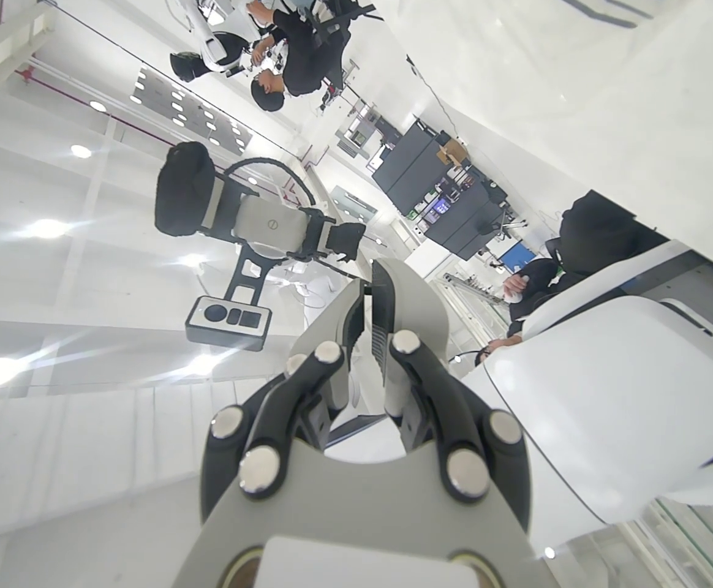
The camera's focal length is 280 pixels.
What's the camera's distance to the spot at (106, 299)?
4.009 m.
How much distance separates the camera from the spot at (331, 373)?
0.083 m.
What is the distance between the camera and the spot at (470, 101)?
0.303 m.
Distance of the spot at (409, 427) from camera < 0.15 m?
Yes.
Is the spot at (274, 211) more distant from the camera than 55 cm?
No.
